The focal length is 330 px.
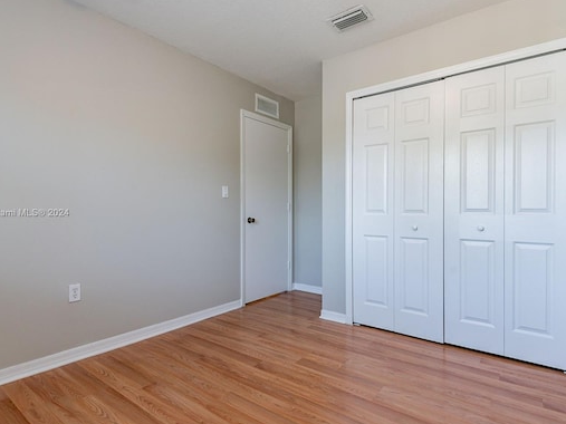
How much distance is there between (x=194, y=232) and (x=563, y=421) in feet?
8.92

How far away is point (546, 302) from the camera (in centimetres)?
204

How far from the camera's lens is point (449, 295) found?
7.91 ft

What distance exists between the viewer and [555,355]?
2006 mm

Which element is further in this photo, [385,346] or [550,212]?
[385,346]

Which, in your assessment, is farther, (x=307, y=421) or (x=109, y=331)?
(x=109, y=331)

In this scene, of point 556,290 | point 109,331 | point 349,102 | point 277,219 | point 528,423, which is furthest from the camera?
point 277,219

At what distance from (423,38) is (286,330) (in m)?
2.57

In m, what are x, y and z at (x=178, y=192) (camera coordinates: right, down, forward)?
(-0.92, -0.17, 2.87)

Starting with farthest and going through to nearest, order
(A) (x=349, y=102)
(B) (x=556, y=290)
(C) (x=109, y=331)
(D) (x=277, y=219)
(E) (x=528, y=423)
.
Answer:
(D) (x=277, y=219)
(A) (x=349, y=102)
(C) (x=109, y=331)
(B) (x=556, y=290)
(E) (x=528, y=423)

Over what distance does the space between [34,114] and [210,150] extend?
1405 mm

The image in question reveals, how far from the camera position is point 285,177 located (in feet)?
13.3

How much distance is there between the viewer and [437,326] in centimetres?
246

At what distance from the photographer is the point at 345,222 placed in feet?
9.54

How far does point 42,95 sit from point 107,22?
76cm

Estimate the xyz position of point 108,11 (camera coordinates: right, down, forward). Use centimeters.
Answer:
(-124, -142, 233)

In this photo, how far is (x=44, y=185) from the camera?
6.82 ft

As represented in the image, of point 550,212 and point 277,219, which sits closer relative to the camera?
point 550,212

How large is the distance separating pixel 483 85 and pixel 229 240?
2509mm

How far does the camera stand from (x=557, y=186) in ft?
6.55

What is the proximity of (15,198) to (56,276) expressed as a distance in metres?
0.54

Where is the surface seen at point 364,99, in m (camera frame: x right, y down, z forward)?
(0.70, -0.96, 2.79)

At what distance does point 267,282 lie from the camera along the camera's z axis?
12.5 ft
